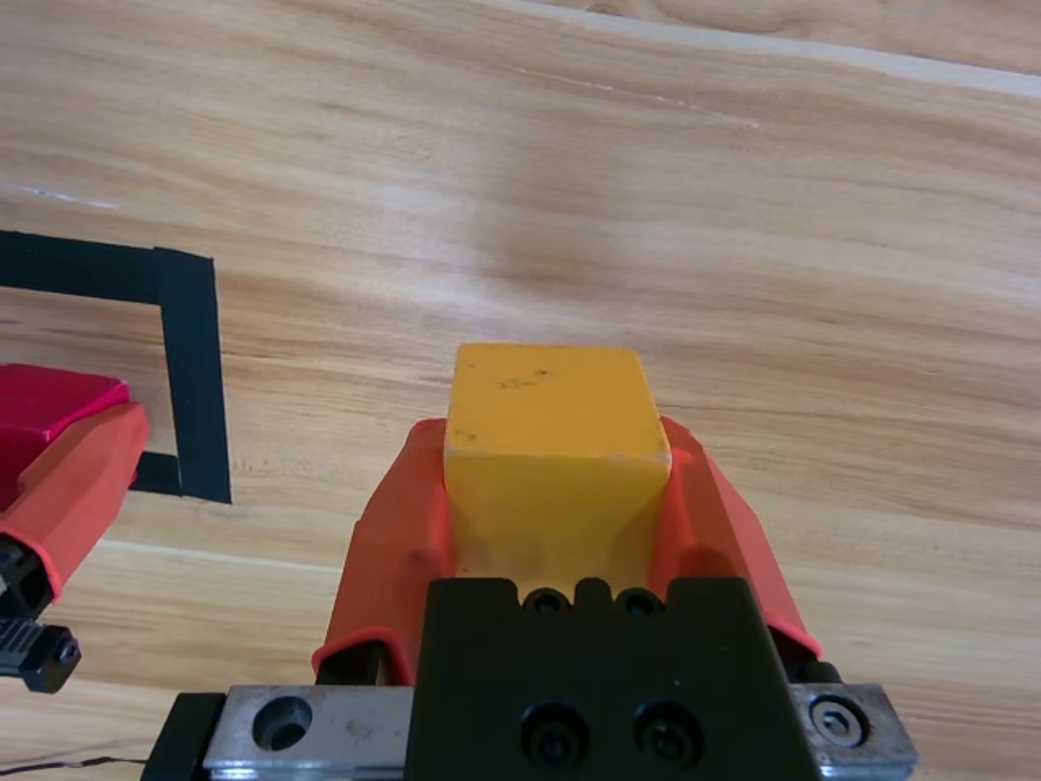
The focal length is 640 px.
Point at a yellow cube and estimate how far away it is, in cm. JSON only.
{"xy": [558, 464], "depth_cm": 11.3}
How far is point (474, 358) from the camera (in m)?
0.136
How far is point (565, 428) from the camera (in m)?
0.118
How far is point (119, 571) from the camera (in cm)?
27.7
